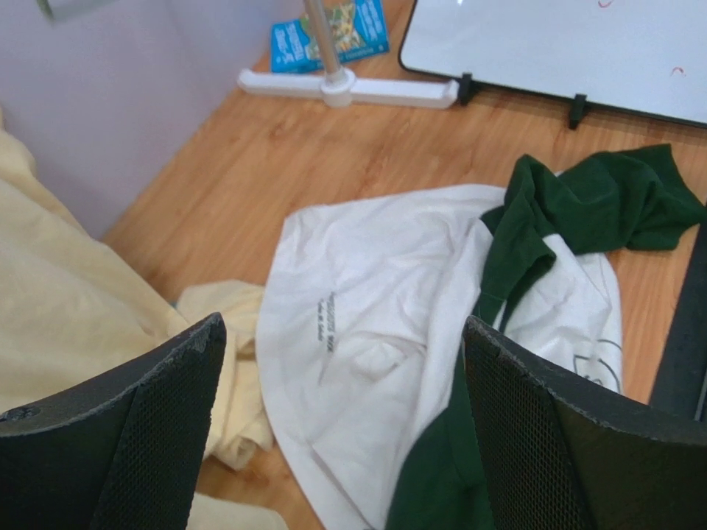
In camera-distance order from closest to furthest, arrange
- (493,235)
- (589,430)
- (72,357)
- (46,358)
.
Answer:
(589,430)
(46,358)
(72,357)
(493,235)

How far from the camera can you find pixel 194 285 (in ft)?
1.891

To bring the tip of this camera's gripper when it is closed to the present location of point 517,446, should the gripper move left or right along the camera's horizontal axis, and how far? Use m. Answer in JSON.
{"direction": "right", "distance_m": 0.039}

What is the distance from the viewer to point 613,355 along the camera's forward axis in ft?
1.384

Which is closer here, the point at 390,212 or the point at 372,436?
the point at 372,436

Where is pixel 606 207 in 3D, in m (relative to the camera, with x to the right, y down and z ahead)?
(0.244, -0.055, 0.464)

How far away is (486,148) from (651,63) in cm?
19.8

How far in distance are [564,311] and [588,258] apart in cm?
8.3

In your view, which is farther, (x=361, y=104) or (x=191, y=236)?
(x=361, y=104)

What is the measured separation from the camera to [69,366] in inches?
13.91

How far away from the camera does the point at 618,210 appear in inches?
18.63

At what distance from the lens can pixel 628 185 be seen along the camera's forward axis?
0.476 meters

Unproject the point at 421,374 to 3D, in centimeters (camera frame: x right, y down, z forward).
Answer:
(6.3, 10.1, 44.1)

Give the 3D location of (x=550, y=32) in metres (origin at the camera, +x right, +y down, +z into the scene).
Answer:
(0.243, -0.288, 0.592)

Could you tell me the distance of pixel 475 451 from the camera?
35.8cm

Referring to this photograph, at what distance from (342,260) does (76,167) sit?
39.5cm

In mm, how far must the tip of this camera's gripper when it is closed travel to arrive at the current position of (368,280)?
363

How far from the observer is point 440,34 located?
0.658 metres

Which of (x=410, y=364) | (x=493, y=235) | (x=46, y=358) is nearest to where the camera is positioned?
(x=46, y=358)

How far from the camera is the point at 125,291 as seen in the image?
19.20 inches

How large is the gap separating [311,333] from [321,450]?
0.374 ft

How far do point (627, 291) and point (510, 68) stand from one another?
0.323 metres

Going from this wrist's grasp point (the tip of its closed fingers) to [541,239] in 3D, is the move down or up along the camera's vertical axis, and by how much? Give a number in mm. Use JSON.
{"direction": "up", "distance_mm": 44}

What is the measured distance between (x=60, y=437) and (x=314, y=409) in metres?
0.418

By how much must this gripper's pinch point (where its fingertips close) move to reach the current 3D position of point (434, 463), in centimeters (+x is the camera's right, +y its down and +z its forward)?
(6.5, 13.1, 21.4)

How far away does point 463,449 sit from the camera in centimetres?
36.1
